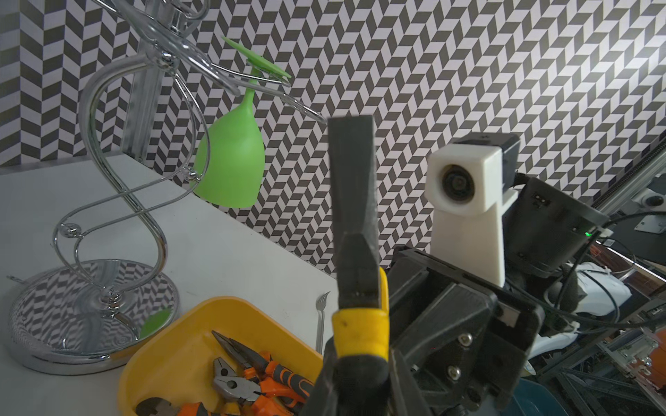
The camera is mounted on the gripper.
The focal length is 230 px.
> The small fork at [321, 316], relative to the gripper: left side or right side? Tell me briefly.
The small fork at [321, 316]? left.
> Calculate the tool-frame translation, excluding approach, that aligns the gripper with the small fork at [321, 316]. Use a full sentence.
It's 2.6 in left and 12.1 in down in the gripper's frame.
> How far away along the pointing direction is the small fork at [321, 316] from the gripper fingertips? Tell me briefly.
11.7 in ahead.
